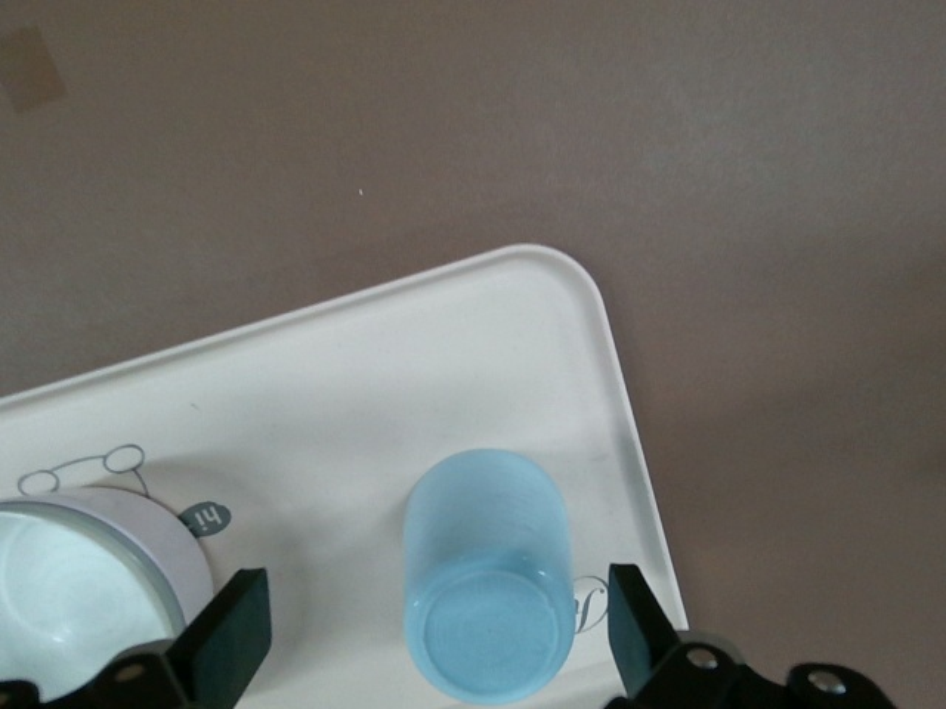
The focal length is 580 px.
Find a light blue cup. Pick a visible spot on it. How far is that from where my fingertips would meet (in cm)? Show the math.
Where the fingertips would meet: at (441, 577), depth ≈ 16.4 cm
Light blue cup: at (488, 594), depth ≈ 16.7 cm
Forward = object depth − fingertip depth = 16.7 − 16.4 = 0.3 cm
Right of the fingertips ≈ 1.4 cm
Down from the fingertips ≈ 0.6 cm
Straight-line distance = √(forward² + right² + down²) = √(0.3² + 1.4² + 0.6²) = 1.6 cm
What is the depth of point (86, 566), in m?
0.242
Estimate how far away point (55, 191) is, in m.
0.243
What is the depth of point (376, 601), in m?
0.266
